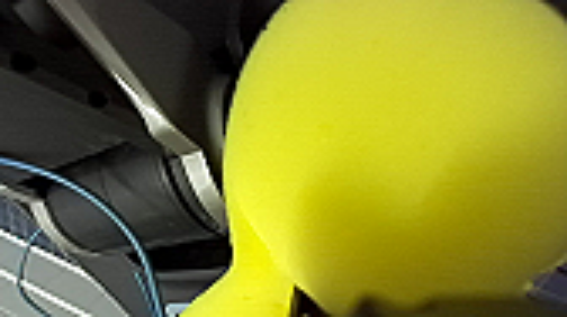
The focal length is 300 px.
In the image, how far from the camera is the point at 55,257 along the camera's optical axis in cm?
96.8

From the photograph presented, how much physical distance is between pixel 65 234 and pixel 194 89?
0.16 meters

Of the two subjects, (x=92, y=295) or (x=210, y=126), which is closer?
(x=210, y=126)

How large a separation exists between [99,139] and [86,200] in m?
0.07

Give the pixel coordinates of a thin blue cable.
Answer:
(106,210)

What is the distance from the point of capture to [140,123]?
0.15 metres

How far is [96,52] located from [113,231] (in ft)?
0.42

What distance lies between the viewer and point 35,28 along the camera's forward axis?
0.14 metres

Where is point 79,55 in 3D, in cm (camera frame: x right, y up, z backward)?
(-9.2, 5.0, -13.8)

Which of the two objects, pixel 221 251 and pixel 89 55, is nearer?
pixel 89 55

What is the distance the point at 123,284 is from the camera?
0.37 m

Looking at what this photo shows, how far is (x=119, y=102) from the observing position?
14.6cm

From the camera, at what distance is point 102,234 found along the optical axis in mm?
215

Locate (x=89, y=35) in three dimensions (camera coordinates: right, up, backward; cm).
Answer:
(-8.8, 6.0, -13.9)

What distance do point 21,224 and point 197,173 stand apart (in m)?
1.16

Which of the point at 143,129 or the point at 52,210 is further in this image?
the point at 52,210

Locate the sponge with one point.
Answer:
(396, 143)

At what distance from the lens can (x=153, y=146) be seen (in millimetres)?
164

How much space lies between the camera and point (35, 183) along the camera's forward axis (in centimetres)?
21.2
